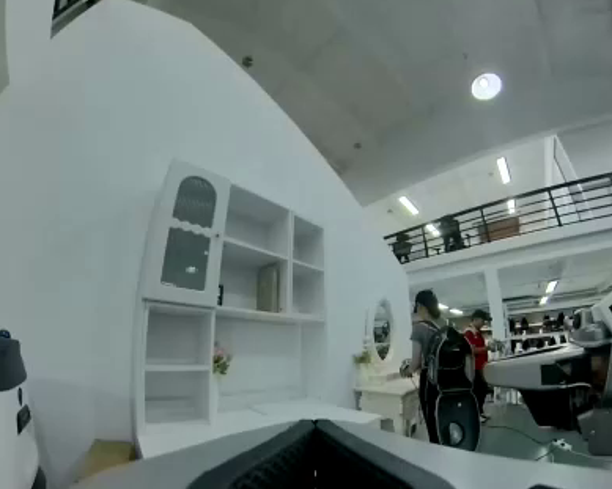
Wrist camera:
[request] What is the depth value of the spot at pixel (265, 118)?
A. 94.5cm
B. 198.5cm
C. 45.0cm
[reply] B
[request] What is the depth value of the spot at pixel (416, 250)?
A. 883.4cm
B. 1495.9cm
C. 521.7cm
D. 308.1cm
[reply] C
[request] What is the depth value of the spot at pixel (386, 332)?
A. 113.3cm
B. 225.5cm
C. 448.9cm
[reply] B
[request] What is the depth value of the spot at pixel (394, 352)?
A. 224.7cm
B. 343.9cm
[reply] A
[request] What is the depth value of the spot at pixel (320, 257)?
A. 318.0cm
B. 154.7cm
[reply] B
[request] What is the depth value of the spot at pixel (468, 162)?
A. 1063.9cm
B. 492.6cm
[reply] B
